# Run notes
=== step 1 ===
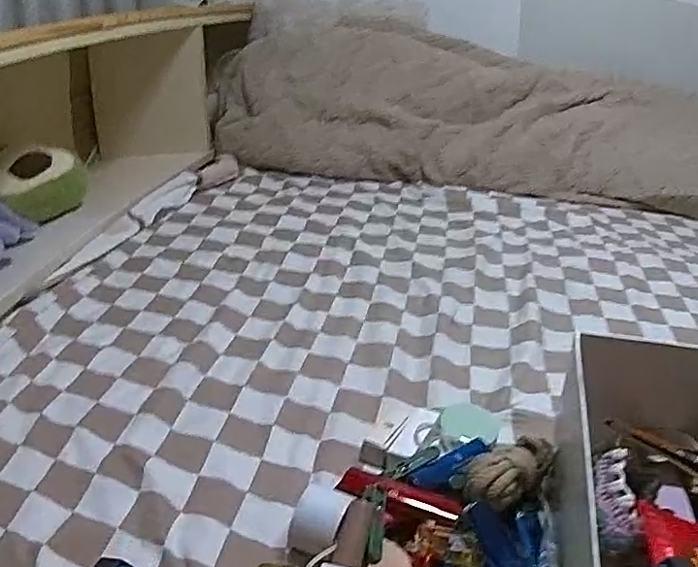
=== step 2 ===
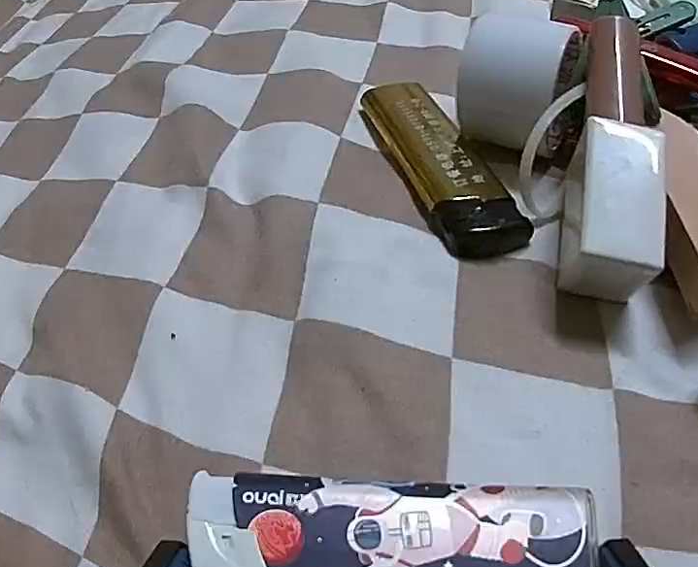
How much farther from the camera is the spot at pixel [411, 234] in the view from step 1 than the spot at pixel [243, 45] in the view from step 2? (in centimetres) 58.6
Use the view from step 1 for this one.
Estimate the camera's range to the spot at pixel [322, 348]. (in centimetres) 57.2
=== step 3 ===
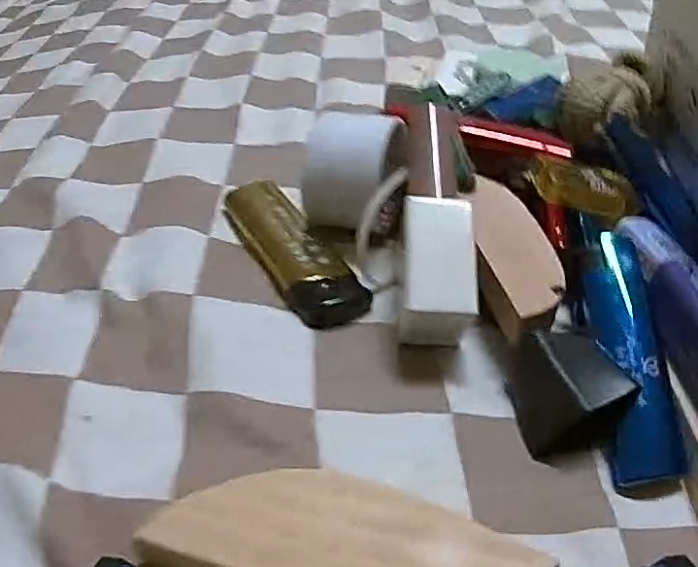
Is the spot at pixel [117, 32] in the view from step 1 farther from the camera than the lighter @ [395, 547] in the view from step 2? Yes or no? yes
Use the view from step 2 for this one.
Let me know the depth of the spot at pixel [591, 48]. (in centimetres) 15.8
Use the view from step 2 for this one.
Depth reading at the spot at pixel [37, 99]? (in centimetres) 24.8
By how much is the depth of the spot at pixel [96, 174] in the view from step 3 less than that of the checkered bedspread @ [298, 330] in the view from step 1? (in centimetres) 33.4
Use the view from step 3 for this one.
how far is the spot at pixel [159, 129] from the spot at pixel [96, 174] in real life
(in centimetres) 4.6
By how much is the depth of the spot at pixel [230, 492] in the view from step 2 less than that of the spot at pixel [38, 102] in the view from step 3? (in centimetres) 23.3
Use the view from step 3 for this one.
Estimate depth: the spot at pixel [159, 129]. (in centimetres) 29.8
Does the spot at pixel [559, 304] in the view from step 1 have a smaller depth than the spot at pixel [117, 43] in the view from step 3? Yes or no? no
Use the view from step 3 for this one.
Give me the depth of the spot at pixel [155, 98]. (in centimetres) 32.6
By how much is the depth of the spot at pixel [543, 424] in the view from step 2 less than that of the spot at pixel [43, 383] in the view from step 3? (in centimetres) 5.2
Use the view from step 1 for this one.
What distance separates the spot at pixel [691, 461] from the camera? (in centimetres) 31.9
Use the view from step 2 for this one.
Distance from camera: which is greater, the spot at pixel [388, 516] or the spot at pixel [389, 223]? spot at pixel [389, 223]
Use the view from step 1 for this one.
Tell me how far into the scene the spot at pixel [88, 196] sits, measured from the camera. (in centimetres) 89.3
